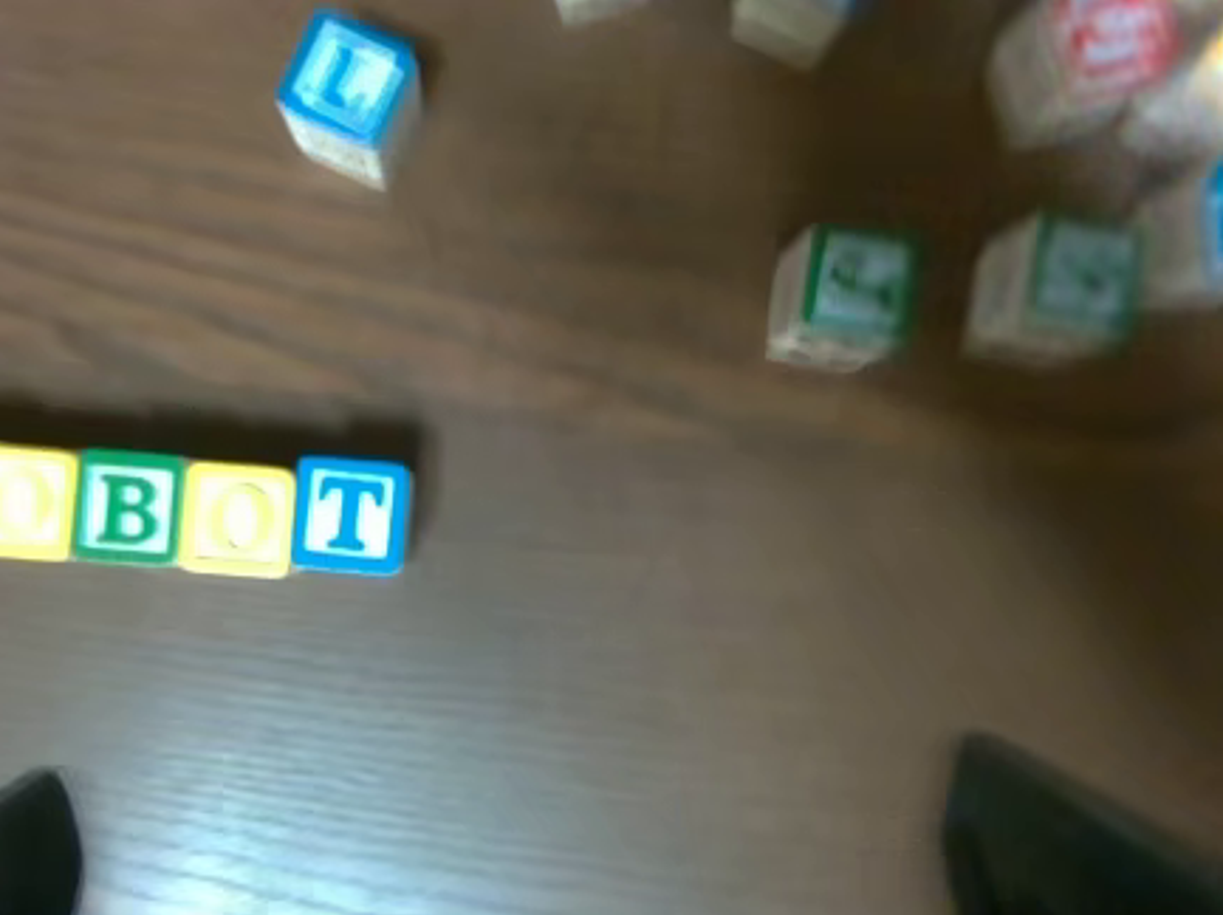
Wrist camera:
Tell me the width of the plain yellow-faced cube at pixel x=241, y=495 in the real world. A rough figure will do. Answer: Width-wise, the plain yellow-faced cube at pixel x=241, y=495 comes in at 3 cm.
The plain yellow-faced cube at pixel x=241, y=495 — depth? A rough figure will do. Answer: Looking through the camera, the plain yellow-faced cube at pixel x=241, y=495 is about 25 cm away.
